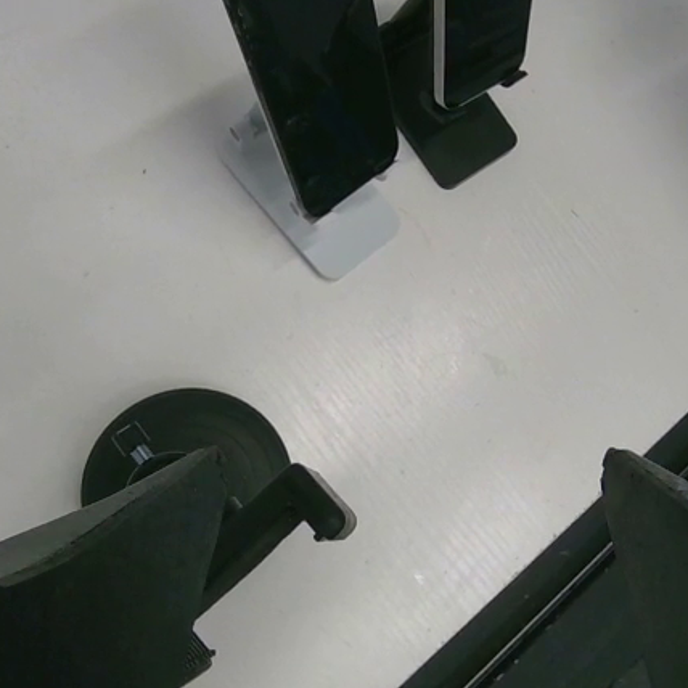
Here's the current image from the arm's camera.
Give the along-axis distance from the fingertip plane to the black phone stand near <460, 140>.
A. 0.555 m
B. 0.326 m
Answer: B. 0.326 m
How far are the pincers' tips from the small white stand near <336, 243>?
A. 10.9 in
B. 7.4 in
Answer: A. 10.9 in
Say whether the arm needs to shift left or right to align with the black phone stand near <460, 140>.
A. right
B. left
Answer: A. right
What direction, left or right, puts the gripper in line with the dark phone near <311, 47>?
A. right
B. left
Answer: B. left
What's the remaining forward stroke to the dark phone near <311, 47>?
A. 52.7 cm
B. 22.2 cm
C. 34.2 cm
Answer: B. 22.2 cm
